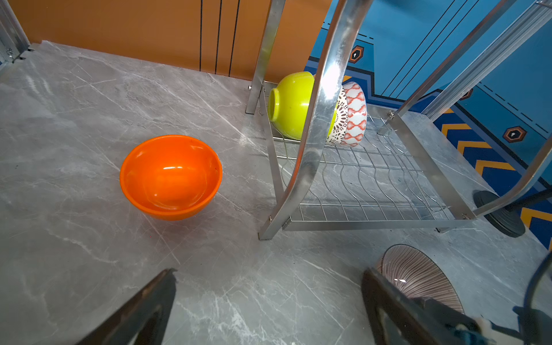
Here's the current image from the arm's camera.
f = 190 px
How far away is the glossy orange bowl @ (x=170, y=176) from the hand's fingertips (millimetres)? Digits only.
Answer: 221
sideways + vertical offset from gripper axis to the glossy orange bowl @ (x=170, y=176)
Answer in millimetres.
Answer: left: 136; down: 40
